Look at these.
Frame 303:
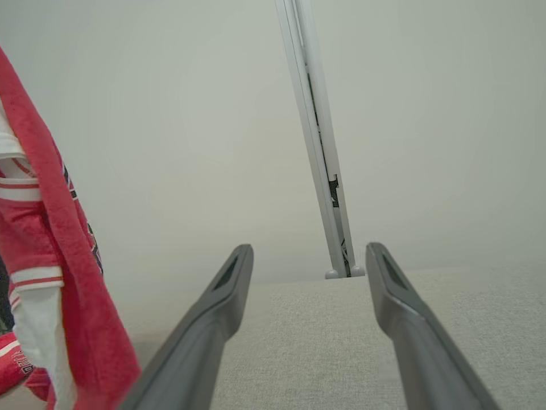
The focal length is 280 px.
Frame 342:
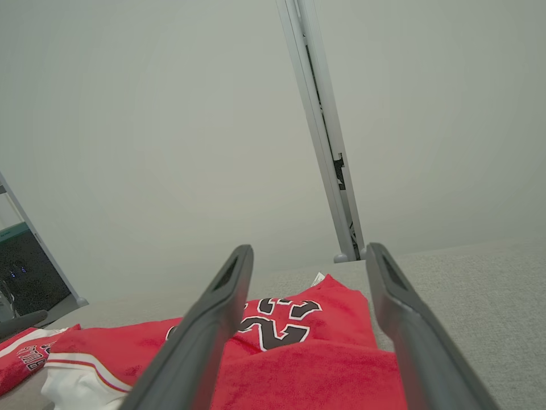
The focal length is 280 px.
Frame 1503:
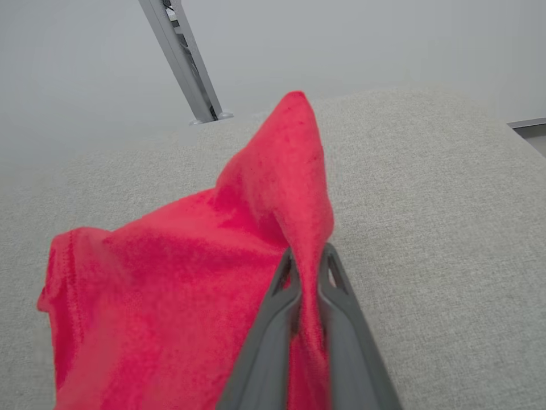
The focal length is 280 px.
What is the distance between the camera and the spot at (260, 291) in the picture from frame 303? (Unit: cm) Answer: 52
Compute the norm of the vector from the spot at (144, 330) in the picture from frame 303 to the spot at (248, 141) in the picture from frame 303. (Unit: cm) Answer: 47
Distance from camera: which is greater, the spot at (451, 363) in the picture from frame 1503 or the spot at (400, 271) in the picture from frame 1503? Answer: spot at (400, 271) in the picture from frame 1503
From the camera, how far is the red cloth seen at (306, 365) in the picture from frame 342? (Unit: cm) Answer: 22
